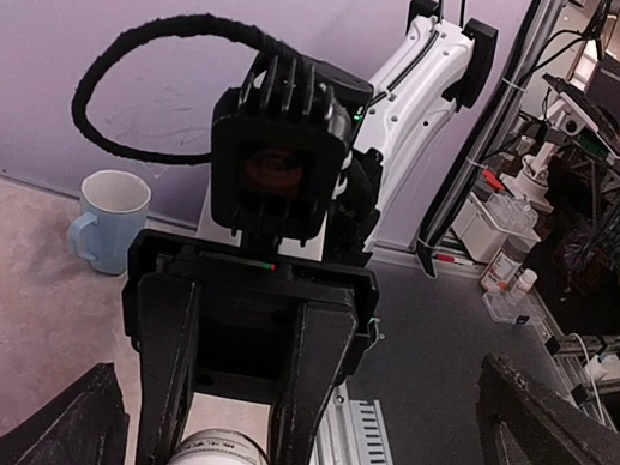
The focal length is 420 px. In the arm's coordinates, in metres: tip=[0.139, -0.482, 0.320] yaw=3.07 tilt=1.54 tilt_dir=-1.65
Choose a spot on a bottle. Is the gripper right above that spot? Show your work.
Bottle: pixel (216, 450)
Spot straight below the gripper: (270, 437)
Offset right in the image: about -0.015 m
Offset up in the image: about -0.010 m
Image right, in the arm's axes = (cos(yaw), sin(yaw)) = (cos(3.07), sin(3.07)) = (-0.997, 0.072)
Image up, in the arm's axes = (-sin(yaw), cos(yaw)) = (-0.072, -0.997)
Move = offset right * image right + offset up * image up = -0.015 * (-0.997, 0.072) + (-0.010) * (-0.072, -0.997) = (0.016, 0.009) m
Goal = tip + move = (0.139, -0.482) + (0.016, 0.009) = (0.155, -0.473) m
Distance to move = sqrt(0.016^2 + 0.009^2) = 0.018 m
Lined up (within 0.02 m)? 0.018 < 0.02, so yes
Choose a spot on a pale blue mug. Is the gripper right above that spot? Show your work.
Pale blue mug: pixel (110, 221)
Spot straight below the gripper: (270, 437)
Offset right in the image: about -0.144 m
Offset up in the image: about 0.296 m
Image right, in the arm's axes = (cos(yaw), sin(yaw)) = (cos(3.07), sin(3.07)) = (-0.997, 0.072)
Image up, in the arm's axes = (-sin(yaw), cos(yaw)) = (-0.072, -0.997)
Move = offset right * image right + offset up * image up = -0.144 * (-0.997, 0.072) + 0.296 * (-0.072, -0.997) = (0.122, -0.305) m
Goal = tip + move = (0.139, -0.482) + (0.122, -0.305) = (0.261, -0.787) m
Distance to move = sqrt(0.122^2 + (-0.305)^2) = 0.328 m
Lined up (within 0.02 m)? 0.328 >= 0.02, so no
